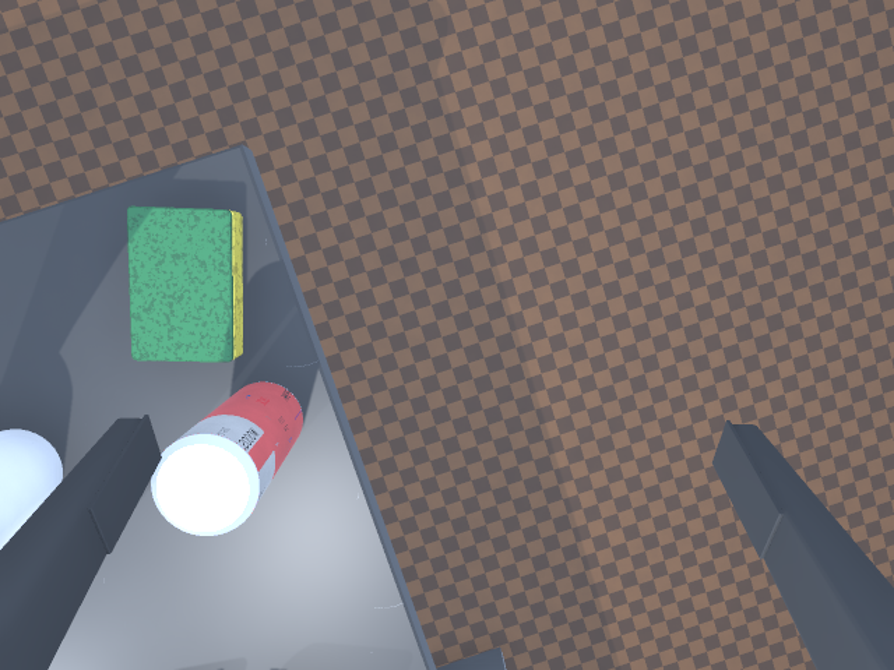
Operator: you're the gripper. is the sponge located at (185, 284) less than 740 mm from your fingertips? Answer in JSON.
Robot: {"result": true}
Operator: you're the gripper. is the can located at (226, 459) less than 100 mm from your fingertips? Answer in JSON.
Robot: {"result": false}
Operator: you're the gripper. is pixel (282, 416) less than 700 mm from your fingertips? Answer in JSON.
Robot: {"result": true}
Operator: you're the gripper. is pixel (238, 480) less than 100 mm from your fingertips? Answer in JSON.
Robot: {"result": false}
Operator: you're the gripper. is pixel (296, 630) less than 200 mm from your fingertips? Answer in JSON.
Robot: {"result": false}
